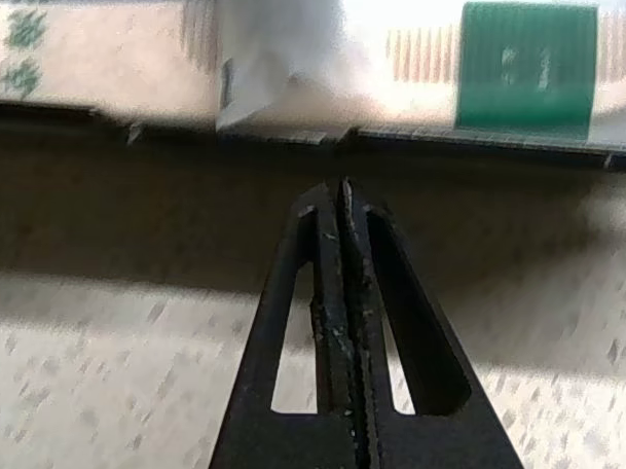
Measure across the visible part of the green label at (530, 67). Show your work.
Real size ≈ 2.9 cm
Opposite edges: (459, 63), (596, 72)
Size in the image = √((596 - 459)² + (72 - 63)²) = 137 px
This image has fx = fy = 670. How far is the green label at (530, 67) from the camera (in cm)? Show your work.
Depth = focal length × real size / size in the image = 670 × 2.9 / 137 = 14.2 cm
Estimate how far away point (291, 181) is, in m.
0.171
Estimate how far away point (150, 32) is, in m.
0.152
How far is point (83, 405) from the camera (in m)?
0.169
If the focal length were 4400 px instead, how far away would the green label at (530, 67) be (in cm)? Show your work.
Depth = focal length × real size / size in the image = 4400 × 2.9 / 137 = 93.1 cm
